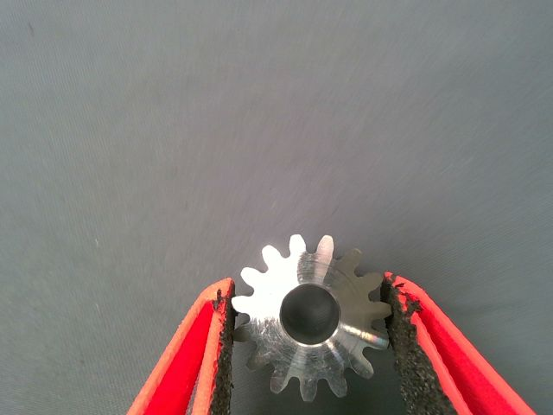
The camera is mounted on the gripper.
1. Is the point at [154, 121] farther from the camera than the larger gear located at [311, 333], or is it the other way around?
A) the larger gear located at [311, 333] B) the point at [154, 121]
B)
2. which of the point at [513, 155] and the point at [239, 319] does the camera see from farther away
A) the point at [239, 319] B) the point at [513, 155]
B)
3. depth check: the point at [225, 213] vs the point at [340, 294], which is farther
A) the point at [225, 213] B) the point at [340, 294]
A)
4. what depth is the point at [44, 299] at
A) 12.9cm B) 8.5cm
A)
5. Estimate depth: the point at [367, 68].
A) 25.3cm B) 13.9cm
B)
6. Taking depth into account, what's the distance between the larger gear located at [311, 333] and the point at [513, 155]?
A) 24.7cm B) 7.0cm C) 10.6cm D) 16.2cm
C)
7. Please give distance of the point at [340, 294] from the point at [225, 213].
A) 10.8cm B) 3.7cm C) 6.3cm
C)
